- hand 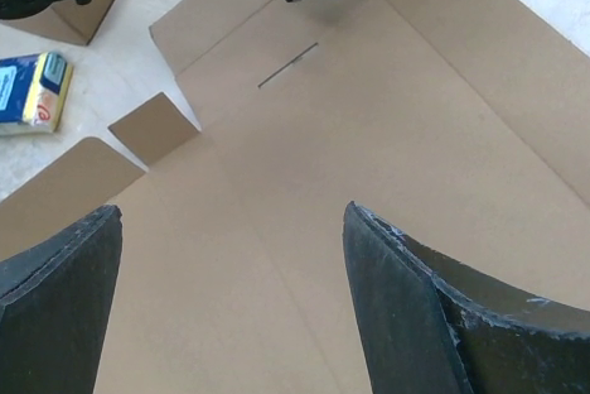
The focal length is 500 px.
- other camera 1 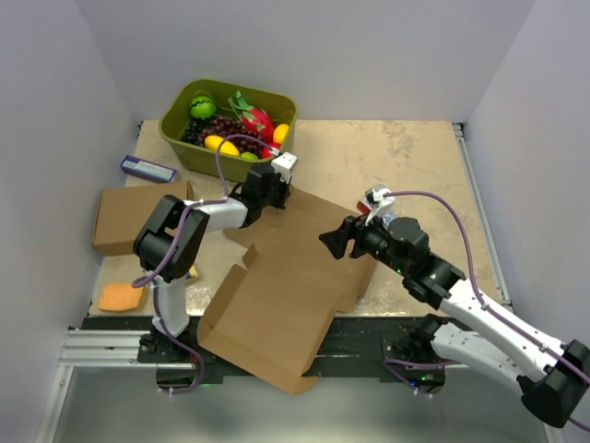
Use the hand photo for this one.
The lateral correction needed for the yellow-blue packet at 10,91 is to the left.
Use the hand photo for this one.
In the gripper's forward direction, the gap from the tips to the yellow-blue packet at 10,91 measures 293 mm.
